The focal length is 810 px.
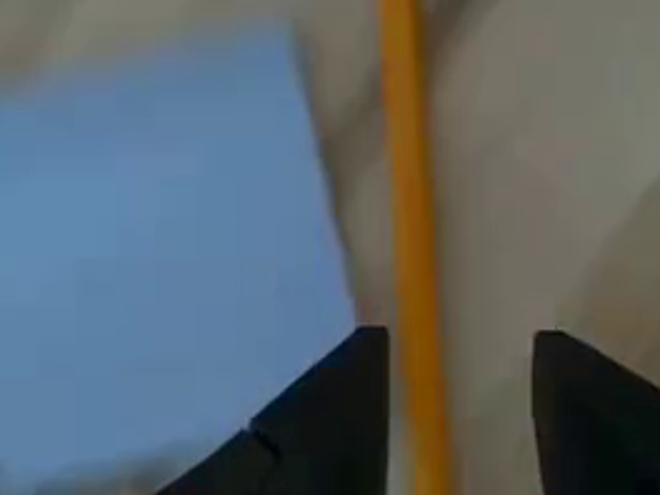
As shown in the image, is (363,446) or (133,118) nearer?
(363,446)

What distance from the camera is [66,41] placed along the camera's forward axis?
0.540 ft

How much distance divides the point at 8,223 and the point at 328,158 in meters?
0.065

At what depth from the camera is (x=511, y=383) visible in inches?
5.91

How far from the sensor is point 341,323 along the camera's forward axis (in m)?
0.153

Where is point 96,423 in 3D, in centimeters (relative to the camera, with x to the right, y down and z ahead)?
(-4.5, 3.4, 16.1)

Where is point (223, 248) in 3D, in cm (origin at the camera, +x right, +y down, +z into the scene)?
(-2.0, 0.0, 15.8)

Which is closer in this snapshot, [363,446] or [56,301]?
[363,446]

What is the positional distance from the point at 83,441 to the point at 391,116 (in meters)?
0.086

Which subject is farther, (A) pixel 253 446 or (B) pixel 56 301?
(B) pixel 56 301

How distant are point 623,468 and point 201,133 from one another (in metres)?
0.108

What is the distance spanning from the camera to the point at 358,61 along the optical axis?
154 millimetres

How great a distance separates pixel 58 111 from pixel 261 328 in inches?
2.33

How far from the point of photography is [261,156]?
0.512 ft

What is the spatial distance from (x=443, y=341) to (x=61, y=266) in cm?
7.6

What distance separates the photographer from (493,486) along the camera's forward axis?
151 millimetres

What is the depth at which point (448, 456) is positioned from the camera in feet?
0.501

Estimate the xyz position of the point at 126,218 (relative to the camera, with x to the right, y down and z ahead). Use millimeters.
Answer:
(-39, -6, 161)

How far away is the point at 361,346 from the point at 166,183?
0.241 feet

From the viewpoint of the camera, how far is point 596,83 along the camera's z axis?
0.146m

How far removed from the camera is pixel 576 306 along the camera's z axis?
148 mm
